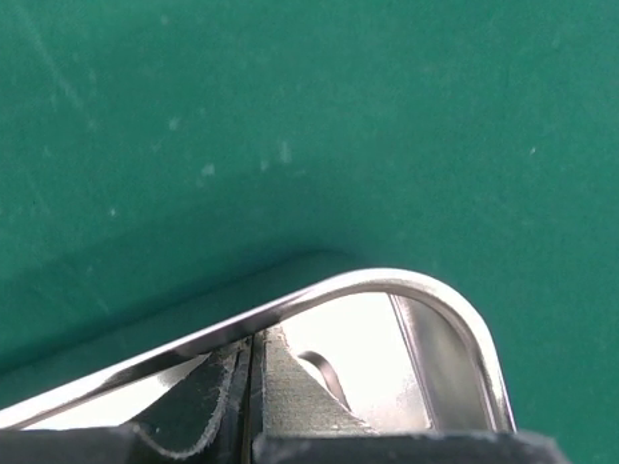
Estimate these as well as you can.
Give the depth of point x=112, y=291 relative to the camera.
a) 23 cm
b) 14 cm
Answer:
b
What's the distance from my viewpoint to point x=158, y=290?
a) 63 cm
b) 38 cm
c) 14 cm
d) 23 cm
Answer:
c
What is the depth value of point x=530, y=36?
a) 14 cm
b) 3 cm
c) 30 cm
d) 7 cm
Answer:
a
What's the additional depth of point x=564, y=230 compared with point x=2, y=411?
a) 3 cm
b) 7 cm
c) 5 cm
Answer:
a
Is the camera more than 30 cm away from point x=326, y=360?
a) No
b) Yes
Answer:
a
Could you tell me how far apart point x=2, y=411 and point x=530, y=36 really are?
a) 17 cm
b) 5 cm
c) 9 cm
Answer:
a
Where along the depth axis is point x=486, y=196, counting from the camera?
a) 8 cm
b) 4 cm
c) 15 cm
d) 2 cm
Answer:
c
